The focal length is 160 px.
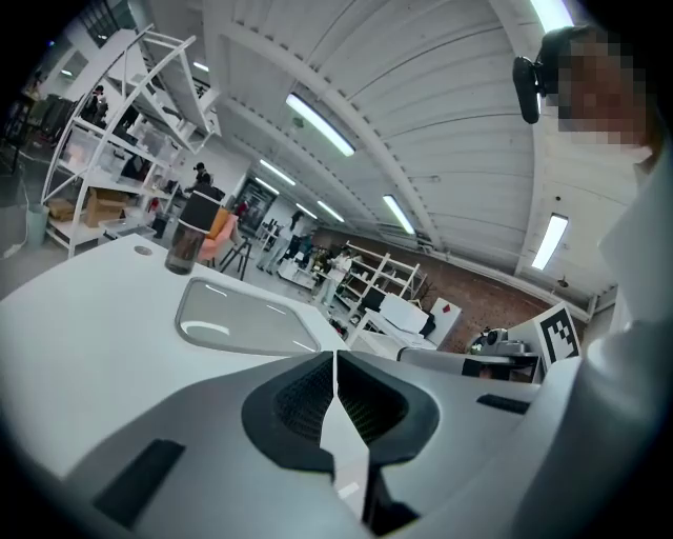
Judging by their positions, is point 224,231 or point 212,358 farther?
point 224,231

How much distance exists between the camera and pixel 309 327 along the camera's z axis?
539 mm

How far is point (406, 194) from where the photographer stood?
2.565 meters

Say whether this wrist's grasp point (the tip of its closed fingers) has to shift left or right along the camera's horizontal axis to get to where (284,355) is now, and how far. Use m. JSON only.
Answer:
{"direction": "left", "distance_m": 0.124}

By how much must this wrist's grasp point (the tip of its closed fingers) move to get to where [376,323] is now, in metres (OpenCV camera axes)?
(0.385, 0.460, 1.315)

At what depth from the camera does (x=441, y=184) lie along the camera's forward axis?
2070 millimetres

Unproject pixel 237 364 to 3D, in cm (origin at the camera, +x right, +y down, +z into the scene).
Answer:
(-17.4, 17.0, 23.1)

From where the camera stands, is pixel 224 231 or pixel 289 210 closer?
pixel 224 231

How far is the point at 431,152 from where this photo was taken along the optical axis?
1.647 m

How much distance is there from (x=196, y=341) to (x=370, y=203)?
4.494 metres

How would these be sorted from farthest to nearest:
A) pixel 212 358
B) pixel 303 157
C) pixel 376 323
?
pixel 303 157, pixel 376 323, pixel 212 358

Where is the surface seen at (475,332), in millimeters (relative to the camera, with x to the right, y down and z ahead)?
(2874, 1289, 2498)

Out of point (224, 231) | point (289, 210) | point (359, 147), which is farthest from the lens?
point (289, 210)

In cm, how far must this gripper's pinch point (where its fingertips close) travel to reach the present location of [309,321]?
52.0

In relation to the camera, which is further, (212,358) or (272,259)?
(272,259)

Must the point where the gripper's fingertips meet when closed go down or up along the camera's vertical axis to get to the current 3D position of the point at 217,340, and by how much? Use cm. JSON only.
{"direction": "down", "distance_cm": 8.1}

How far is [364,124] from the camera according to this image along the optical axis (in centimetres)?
171.2

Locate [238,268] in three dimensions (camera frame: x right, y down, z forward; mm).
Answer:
(-1703, -4, 2548)

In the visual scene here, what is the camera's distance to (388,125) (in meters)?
1.625

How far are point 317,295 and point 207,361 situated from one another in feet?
12.586

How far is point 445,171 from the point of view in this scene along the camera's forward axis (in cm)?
179.0

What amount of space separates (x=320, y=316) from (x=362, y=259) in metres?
4.556

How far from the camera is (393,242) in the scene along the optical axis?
480.4 centimetres

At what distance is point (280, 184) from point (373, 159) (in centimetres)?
368.7

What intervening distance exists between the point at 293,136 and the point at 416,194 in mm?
2853

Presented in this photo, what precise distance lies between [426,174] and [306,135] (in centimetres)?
240.9

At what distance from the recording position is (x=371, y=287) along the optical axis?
4.205 m
